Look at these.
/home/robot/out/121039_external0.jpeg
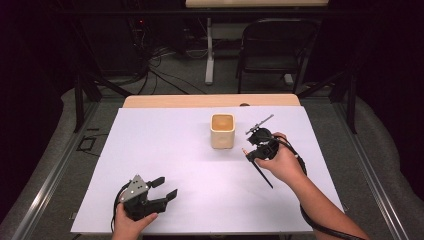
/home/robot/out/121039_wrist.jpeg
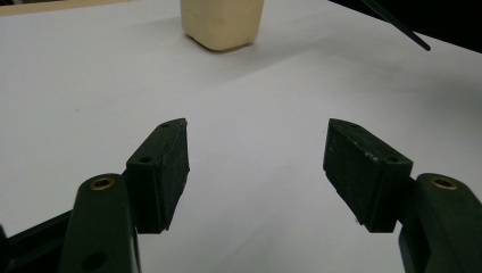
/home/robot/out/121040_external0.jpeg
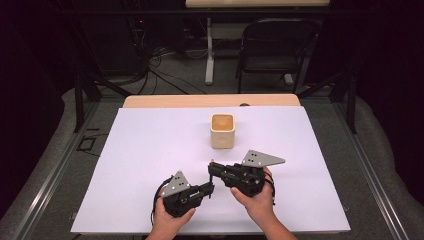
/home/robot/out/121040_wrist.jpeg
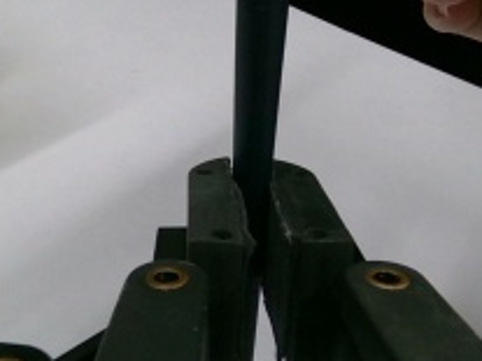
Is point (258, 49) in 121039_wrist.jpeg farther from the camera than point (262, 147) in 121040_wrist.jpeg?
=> Yes.
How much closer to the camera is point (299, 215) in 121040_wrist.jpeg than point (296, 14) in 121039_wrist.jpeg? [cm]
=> 36.1 cm.
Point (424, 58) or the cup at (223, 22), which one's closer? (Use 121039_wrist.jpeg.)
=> The cup at (223, 22).
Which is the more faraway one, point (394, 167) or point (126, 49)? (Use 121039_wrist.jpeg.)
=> Point (126, 49).
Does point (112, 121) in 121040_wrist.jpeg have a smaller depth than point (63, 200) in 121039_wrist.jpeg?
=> No.
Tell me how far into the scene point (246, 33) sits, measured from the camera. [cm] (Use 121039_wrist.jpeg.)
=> 30.6 cm.
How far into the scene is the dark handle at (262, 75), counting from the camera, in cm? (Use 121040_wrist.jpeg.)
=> 9.0 cm.
